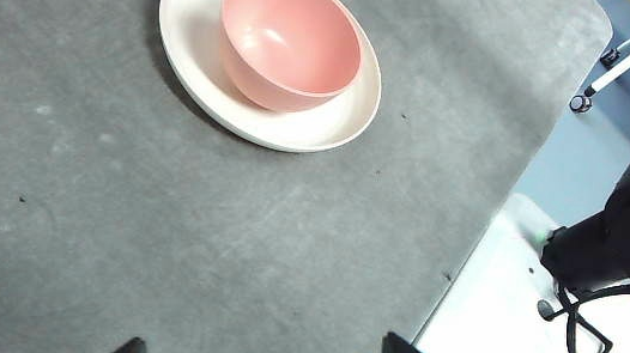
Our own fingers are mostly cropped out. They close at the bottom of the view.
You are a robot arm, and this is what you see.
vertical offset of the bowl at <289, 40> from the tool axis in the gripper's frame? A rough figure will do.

up by 0.05 m

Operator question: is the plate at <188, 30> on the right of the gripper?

no

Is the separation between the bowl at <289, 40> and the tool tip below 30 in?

yes

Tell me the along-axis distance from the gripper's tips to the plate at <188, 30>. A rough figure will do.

0.37 m

